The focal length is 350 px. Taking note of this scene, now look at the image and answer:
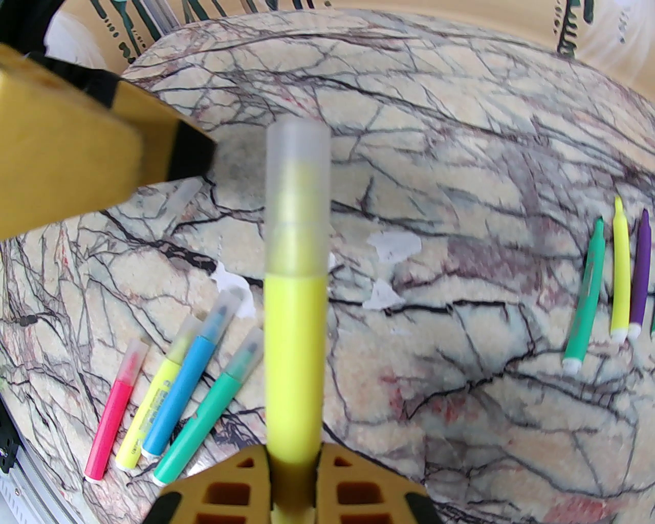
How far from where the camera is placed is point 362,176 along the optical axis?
25.3 cm

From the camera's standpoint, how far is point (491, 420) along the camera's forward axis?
157mm

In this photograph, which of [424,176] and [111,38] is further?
[111,38]

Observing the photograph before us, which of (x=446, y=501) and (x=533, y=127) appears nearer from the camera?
(x=446, y=501)

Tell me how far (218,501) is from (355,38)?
0.452 metres

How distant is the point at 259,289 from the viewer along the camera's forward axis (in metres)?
0.236

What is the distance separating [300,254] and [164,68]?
0.542m

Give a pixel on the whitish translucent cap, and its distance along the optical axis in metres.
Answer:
(299, 169), 0.072 metres

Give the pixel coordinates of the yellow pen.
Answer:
(293, 358)

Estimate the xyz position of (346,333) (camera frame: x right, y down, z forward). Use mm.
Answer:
(32, 42, 206)

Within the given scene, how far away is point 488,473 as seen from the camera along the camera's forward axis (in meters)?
0.143

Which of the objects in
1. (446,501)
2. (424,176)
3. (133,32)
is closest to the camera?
(446,501)

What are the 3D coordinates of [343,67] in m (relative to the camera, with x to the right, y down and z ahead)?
(0.052, -0.213, 0.324)

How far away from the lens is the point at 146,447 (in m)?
0.191

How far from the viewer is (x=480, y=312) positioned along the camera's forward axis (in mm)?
187

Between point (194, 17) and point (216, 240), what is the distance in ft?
2.027

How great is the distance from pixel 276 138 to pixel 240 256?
18.4cm

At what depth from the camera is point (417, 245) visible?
218mm

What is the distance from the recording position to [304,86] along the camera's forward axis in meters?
0.325
